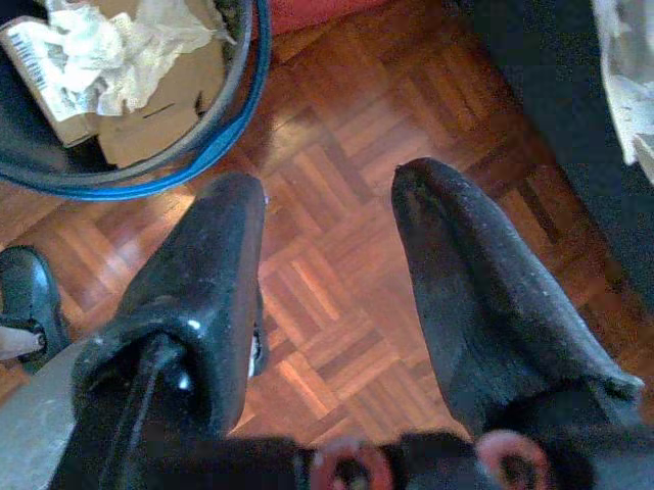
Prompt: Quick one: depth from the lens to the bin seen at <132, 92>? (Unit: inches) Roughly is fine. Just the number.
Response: 18

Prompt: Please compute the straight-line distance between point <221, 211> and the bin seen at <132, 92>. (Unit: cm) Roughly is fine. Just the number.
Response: 45

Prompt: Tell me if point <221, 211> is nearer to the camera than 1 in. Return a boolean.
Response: false

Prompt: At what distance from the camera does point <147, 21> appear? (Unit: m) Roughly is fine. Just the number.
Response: 0.44

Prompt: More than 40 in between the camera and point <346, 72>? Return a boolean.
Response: false

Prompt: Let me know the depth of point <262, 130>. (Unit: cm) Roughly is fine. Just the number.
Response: 61

